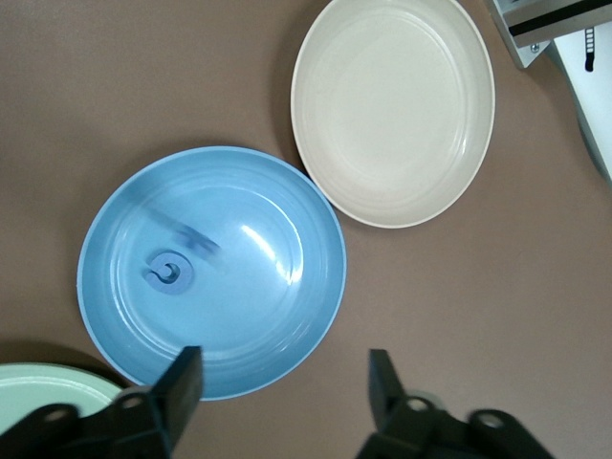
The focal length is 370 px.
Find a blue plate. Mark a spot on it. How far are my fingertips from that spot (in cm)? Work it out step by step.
Where the fingertips would meet: pixel (285, 373), depth ≈ 16.4 cm
Blue plate: pixel (215, 252), depth ≈ 29.1 cm
Ahead = object depth − fingertip depth = 29.1 − 16.4 = 12.7 cm
Right of the fingertips ≈ -6.3 cm
Down from the fingertips ≈ -4.7 cm
Total distance = √(ahead² + right² + down²) = √(12.7² + (-6.3)² + (-4.7)²) = 14.9 cm
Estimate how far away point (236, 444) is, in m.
0.339
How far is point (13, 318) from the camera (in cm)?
25.5
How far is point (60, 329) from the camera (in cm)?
26.7
